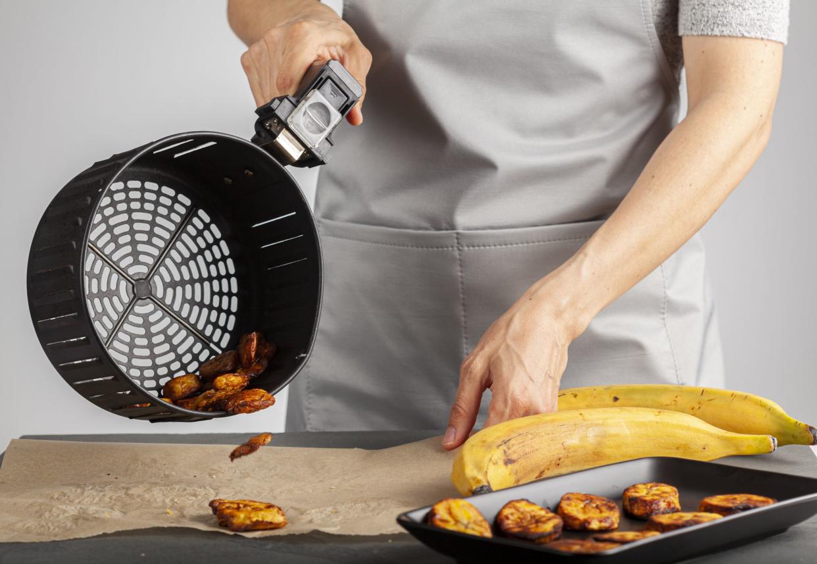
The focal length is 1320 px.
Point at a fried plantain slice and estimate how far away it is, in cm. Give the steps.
Location: (247, 515)
Edges: (210, 507), (286, 519)
Apparent size = sqrt((286 - 210)**2 + (519 - 507)**2) = 77 px
True size ~ 4.9 cm
Distance from the camera = focal length * true size / apparent size = 1320 * 4.9 / 77 = 84.0 cm
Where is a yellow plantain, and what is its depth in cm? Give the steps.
Location: (588, 444)
Edges: (456, 459), (772, 436)
Apparent size = sqrt((772 - 456)**2 + (459 - 436)**2) = 317 px
True size ~ 22.7 cm
Distance from the camera = focal length * true size / apparent size = 1320 * 22.7 / 317 = 94.5 cm
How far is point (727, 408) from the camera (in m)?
1.033
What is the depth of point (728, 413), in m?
1.033
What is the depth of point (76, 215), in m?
0.884
